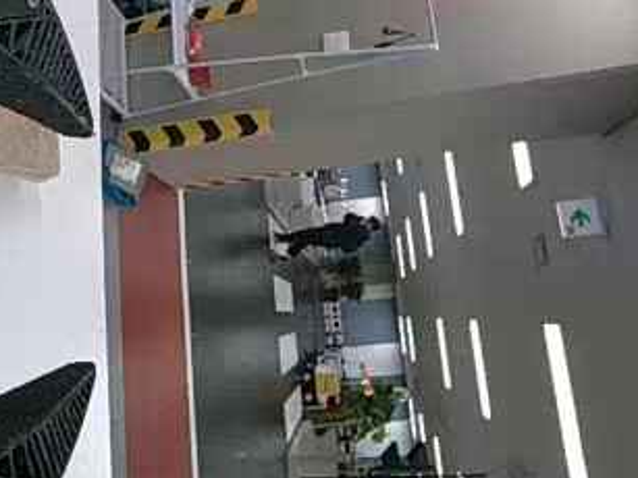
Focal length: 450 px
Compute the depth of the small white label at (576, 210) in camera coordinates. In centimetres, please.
It's roughly 274.9 cm from the lens.
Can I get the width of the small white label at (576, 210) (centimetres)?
Around 22.7 cm across.
